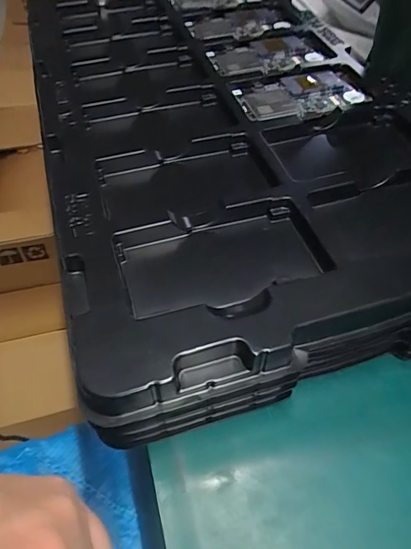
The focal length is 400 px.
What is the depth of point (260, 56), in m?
0.430
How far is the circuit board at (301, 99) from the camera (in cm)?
38.4
